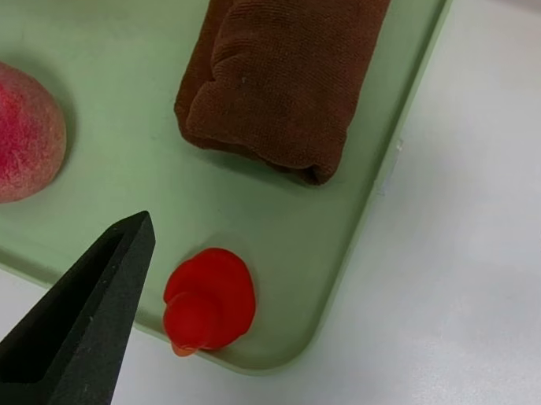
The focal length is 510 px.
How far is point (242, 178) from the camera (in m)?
0.272
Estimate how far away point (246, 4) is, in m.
0.217
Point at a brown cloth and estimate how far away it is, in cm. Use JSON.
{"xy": [294, 19], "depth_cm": 21.0}
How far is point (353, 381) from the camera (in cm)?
26.1
